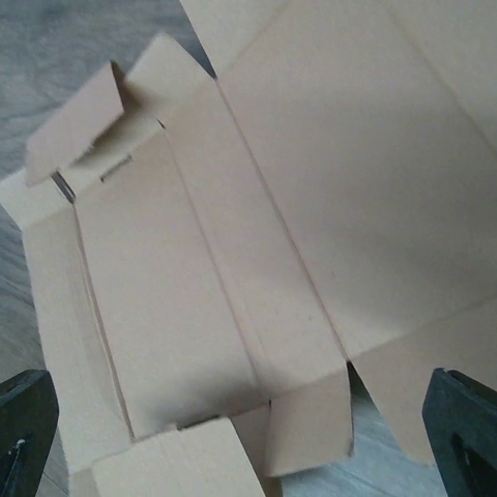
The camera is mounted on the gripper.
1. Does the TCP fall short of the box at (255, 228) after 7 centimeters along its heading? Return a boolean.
true
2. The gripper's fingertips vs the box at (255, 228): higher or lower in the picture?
lower
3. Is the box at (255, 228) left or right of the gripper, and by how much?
right: 0.8 centimeters
